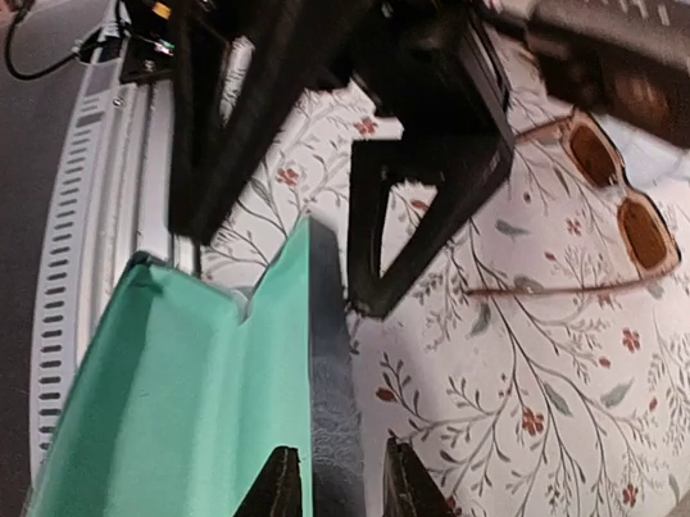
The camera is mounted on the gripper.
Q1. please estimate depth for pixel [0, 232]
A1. 28.7 centimeters

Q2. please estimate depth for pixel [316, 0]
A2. 7.7 centimeters

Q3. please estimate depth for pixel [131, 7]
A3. 34.6 centimeters

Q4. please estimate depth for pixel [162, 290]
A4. 20.4 centimeters

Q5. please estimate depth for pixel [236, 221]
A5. 29.4 centimeters

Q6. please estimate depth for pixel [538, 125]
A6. 32.6 centimeters

